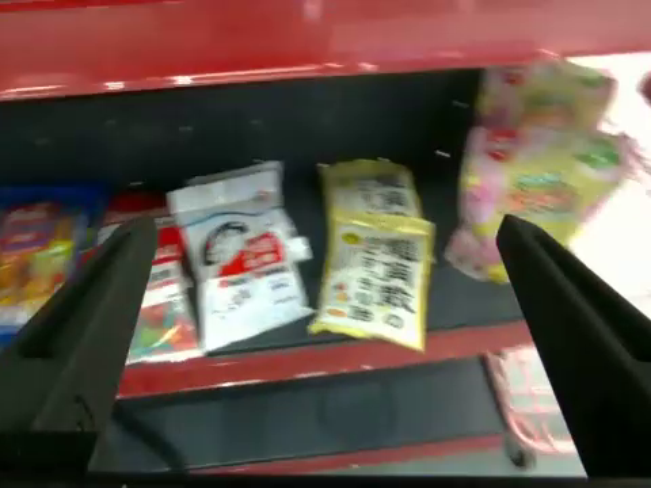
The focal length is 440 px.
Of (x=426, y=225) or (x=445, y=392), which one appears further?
(x=445, y=392)

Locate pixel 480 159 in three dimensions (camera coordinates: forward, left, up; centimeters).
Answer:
(50.9, -17.0, 9.3)

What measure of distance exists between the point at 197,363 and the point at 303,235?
22.3cm

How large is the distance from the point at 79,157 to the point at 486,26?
577 mm

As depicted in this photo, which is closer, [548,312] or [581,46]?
[548,312]

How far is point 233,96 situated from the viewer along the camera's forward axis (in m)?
0.589

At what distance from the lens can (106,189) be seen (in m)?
0.646

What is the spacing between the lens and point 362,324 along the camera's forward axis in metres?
0.532

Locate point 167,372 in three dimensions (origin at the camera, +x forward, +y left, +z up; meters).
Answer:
(0.518, 0.188, -0.153)

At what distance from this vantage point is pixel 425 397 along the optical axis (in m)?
0.914

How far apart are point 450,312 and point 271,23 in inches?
18.18

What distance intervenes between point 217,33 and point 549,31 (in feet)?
0.527

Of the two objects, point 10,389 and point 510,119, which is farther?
point 510,119

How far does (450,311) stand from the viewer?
58.5cm

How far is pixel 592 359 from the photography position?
0.278 feet

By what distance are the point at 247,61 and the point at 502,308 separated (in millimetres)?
496

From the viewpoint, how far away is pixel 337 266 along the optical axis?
0.581 m

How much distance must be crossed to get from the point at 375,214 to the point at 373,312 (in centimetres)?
15.7

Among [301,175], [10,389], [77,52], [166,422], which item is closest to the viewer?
[10,389]

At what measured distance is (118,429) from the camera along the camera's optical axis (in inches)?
32.50

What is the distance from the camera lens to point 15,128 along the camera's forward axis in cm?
55.8

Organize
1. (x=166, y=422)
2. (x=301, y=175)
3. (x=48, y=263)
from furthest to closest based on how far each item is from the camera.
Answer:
(x=166, y=422) → (x=301, y=175) → (x=48, y=263)

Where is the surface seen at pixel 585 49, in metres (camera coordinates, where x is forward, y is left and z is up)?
(0.234, -0.129, 0.097)
